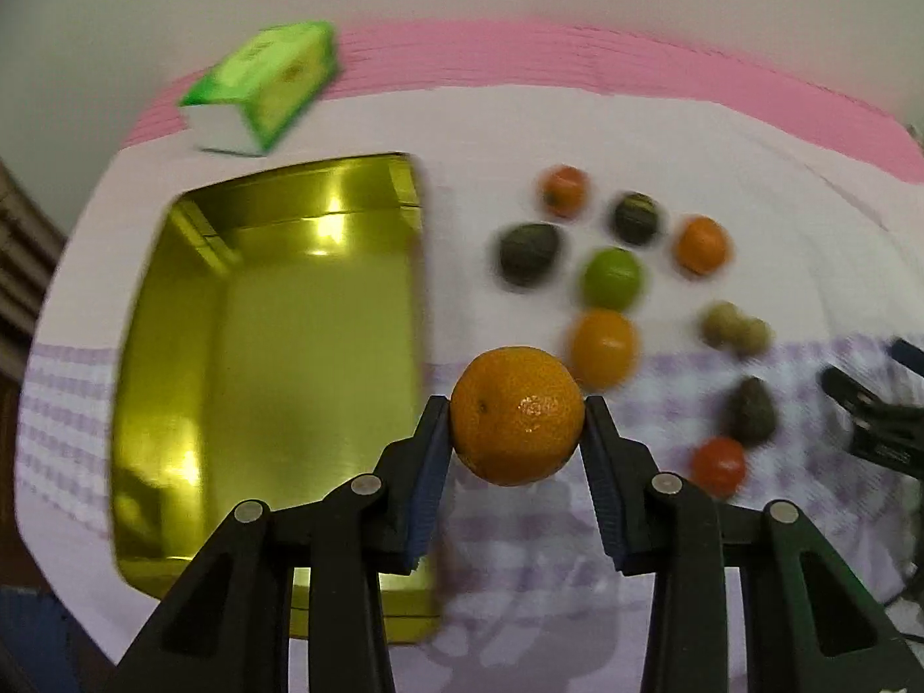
1. A list sorted from nearest to farthest from the camera puts the orange located at column 517, row 410 before the dark fruit located at column 528, row 249. Is that order correct or wrong?
correct
2. A robot ignoring depth compares the image sizes of the dark fruit located at column 528, row 249 and the orange located at column 517, row 410. Would it overestimate or underestimate the true size of the orange located at column 517, row 410 relative to the dark fruit located at column 528, row 249?
overestimate
3. Is the gold tin tray located at column 272, row 356 farther from the left or right edge of the photo?
right
